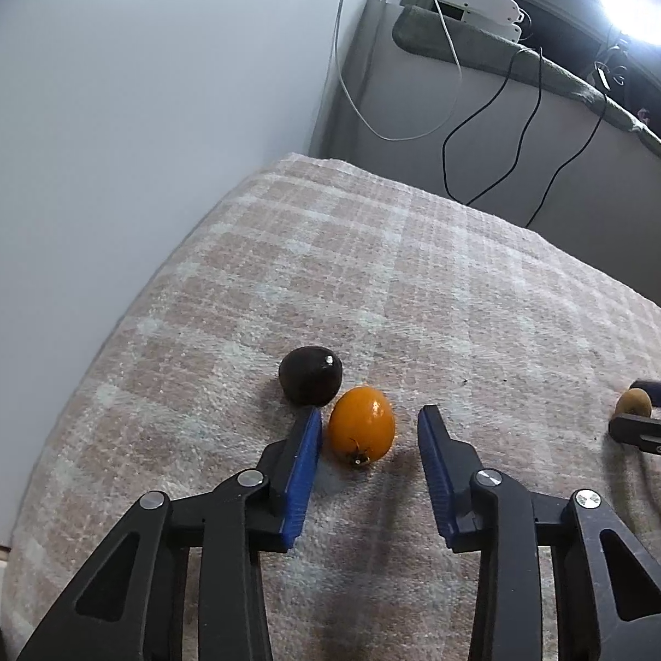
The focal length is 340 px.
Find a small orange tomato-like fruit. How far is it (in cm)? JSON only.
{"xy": [363, 419], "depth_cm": 10.9}
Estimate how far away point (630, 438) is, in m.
0.141
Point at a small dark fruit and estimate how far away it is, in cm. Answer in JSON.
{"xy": [311, 373], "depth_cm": 11.8}
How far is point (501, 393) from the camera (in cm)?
15.5
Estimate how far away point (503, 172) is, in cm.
46.9
